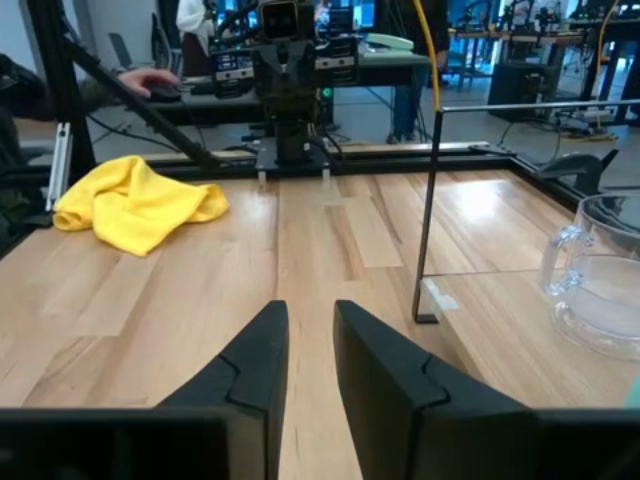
[request] Using depth, how far is pixel 476,346 from pixel 514,24?
A. 462 cm
B. 226 cm
[reply] A
[request] What's the camera's distance to pixel 476,346?
A. 31 cm
B. 66 cm
C. 141 cm
D. 301 cm
[reply] A
[request] Could you estimate how far pixel 74,312 is from the camera?
A. 8 cm
B. 13 cm
C. 39 cm
D. 23 cm
[reply] C
